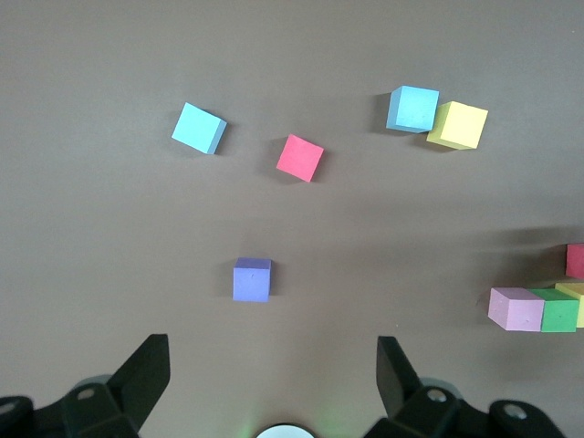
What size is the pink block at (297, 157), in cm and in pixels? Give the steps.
Physical size: about 5.8 cm
Endpoints: (283, 151), (316, 165)
Apparent size = sqrt((316 - 283)^2 + (165 - 151)^2) = 36 px
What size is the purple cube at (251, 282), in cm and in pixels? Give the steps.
Physical size: about 7.4 cm
Endpoints: (250, 300), (253, 258)
Apparent size = sqrt((253 - 250)^2 + (300 - 258)^2) = 42 px
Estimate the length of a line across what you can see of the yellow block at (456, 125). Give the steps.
Physical size: about 7.3 cm
Endpoints: (435, 119), (481, 132)
Apparent size = sqrt((481 - 435)^2 + (132 - 119)^2) = 48 px
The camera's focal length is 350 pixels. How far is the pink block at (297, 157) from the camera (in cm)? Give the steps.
Depth = focal length * physical size / apparent size = 350 * 5.8 / 36 = 56.4 cm
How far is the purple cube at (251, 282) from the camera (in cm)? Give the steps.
Depth = focal length * physical size / apparent size = 350 * 7.4 / 42 = 61.7 cm
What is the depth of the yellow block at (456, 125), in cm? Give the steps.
Depth = focal length * physical size / apparent size = 350 * 7.3 / 48 = 53.2 cm
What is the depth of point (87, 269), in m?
0.652
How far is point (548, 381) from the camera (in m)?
0.710
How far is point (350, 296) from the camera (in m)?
0.670
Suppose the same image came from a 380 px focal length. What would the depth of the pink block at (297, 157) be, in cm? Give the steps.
Depth = focal length * physical size / apparent size = 380 * 5.8 / 36 = 61.2 cm
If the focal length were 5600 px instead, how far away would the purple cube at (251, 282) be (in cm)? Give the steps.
Depth = focal length * physical size / apparent size = 5600 * 7.4 / 42 = 986.7 cm
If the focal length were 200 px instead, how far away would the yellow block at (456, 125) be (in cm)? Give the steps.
Depth = focal length * physical size / apparent size = 200 * 7.3 / 48 = 30.4 cm
